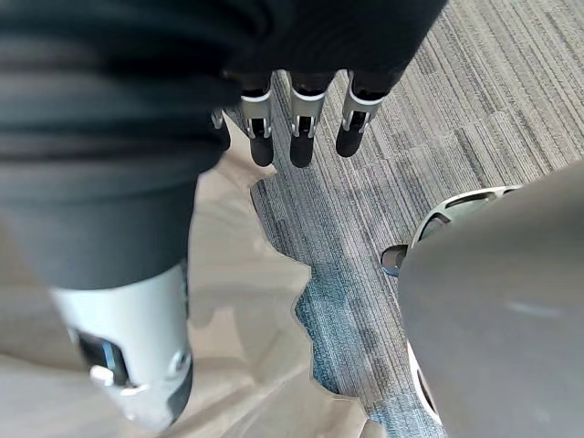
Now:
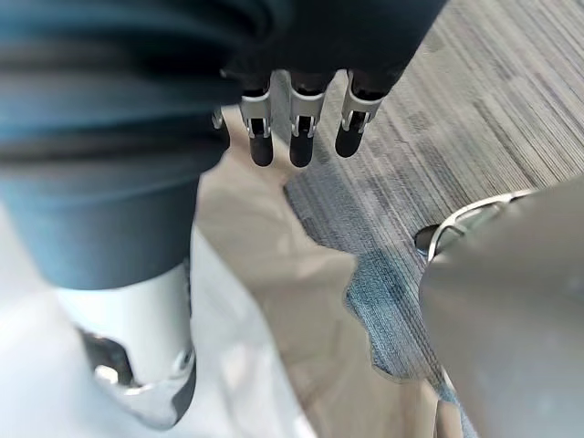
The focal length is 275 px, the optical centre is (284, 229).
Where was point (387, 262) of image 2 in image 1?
[351, 274]
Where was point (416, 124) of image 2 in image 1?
[398, 143]
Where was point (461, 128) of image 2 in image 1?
[439, 153]
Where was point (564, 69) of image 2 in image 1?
[546, 110]
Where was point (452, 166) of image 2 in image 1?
[426, 189]
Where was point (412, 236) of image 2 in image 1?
[379, 253]
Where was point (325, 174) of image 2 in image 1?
[305, 179]
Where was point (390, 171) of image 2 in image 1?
[367, 185]
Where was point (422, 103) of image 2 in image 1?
[407, 124]
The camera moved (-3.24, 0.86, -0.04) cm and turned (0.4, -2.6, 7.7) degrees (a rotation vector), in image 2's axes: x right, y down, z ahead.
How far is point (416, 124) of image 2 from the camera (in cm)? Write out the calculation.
In image 1: (398, 143)
Lens distortion: small
Corrected for the turn = (398, 143) rotated by (-0.4, 2.6, -7.7) degrees = (400, 128)
Disparity in x = 400 − 416 = -16 px
Pixels from centre = 400 − 284 = 116 px
Depth = (focal length × move right − pixels from centre × move ahead) ÷ disparity = (275 × (-3.24) − 116 × (-0.04)) ÷ (-16) = (-891 − (-4.64)) ÷ (-16) = -886.36 ÷ (-16) = 55.4 cm
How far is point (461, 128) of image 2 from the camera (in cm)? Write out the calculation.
In image 1: (439, 153)
Lens distortion: small
Corrected for the turn = (439, 153) rotated by (-0.4, 2.6, -7.7) degrees = (444, 132)
Disparity in x = 444 − 461 = -17 px
Pixels from centre = 444 − 284 = 160 px
Depth = (focal length × move right − pixels from centre × move ahead) ÷ disparity = (275 × (-3.24) − 160 × (-0.04)) ÷ (-17) = (-891 − (-6.4)) ÷ (-17) = -884.6 ÷ (-17) = 52.0 cm
